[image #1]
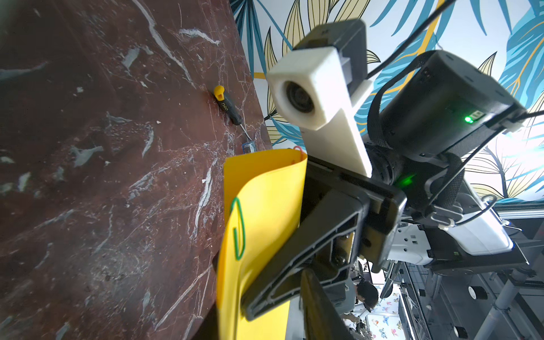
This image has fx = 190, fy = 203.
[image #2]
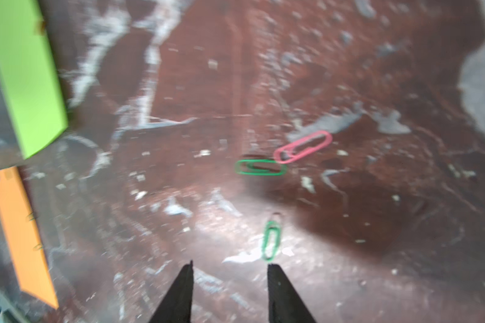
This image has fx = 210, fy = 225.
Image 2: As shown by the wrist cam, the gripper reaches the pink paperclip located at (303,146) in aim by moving up.
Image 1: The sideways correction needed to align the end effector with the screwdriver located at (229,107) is 79 millimetres to the left.
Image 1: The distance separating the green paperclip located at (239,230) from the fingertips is 34 millimetres.
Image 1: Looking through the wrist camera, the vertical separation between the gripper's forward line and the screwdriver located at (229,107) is 22 millimetres up.
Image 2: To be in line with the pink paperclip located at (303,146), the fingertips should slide 37 millimetres to the right.
